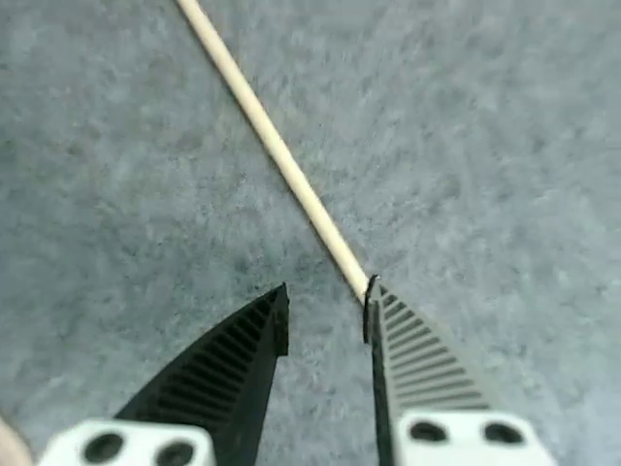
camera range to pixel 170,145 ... 14.3 centimeters
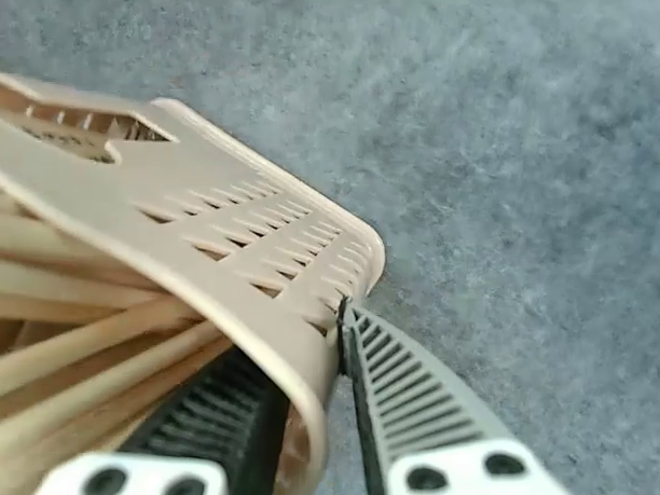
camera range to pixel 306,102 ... 21.3 centimeters
